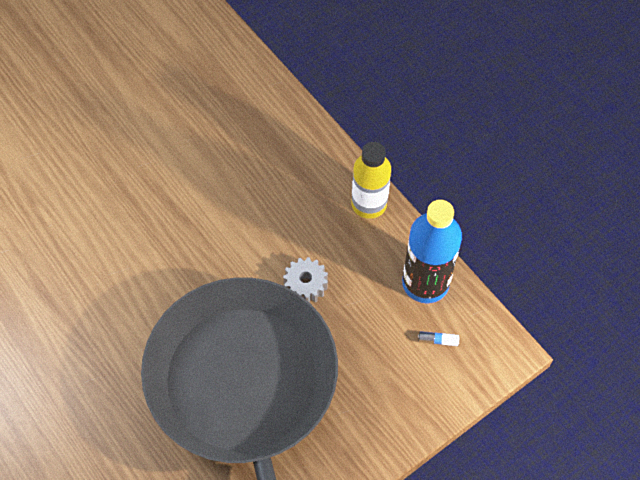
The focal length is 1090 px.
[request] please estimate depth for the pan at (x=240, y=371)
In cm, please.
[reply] 137
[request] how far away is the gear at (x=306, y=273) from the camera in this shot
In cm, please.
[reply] 142
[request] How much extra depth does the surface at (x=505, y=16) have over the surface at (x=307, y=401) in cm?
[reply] 144
